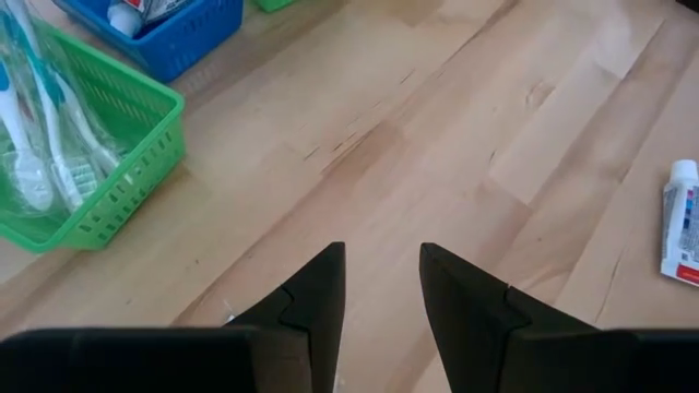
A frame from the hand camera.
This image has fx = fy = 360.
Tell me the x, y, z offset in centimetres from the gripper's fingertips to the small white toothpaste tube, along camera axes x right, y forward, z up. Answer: (25.3, 17.1, 2.5)
